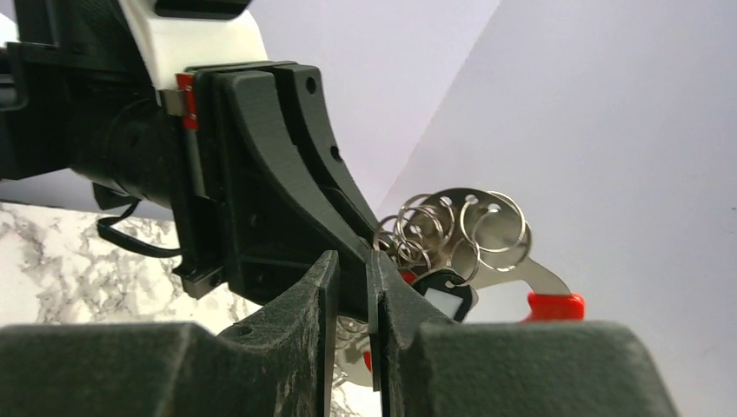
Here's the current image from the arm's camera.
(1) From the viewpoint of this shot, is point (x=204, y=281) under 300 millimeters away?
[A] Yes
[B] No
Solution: A
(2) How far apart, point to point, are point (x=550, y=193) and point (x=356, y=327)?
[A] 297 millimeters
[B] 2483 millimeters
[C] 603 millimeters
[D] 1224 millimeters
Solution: C
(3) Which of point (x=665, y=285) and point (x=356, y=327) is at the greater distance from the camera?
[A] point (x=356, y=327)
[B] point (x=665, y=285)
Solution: B
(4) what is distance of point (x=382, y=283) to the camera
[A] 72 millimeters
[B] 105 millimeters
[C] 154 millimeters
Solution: B
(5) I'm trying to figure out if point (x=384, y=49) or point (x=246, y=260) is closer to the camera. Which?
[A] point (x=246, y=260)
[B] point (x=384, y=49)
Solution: A
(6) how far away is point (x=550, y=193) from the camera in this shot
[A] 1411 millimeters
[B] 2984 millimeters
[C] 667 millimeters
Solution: C
